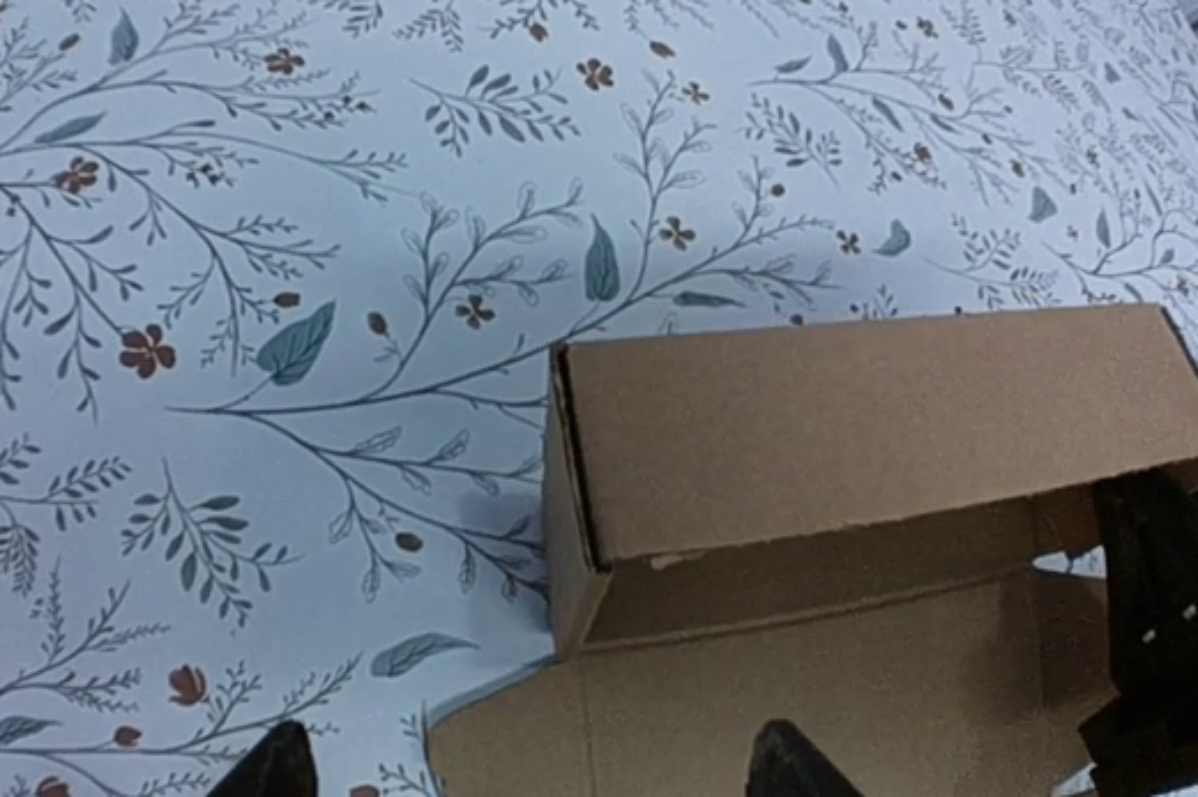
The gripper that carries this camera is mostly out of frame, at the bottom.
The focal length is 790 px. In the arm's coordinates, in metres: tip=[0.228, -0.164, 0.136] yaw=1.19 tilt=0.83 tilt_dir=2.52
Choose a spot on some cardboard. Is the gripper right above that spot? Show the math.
Cardboard: pixel (798, 521)
Where the gripper would land: (418, 699)
Gap right in the image ≈ 0.059 m
Gap up in the image ≈ 0.039 m
Image right, in the arm's axes = (cos(yaw), sin(yaw)) = (cos(1.19), sin(1.19)) = (0.372, 0.928)
Image up, in the arm's axes = (-sin(yaw), cos(yaw)) = (-0.928, 0.372)
Move = gap right * image right + gap up * image up = 0.059 * (0.372, 0.928) + 0.039 * (-0.928, 0.372) = (-0.014, 0.069) m
Goal = tip + move = (0.228, -0.164) + (-0.014, 0.069) = (0.214, -0.095) m
Length of the move = sqrt((-0.014)^2 + 0.069^2) = 0.070 m
Lined up (within 0.02 m)? 0.070 >= 0.02, so no
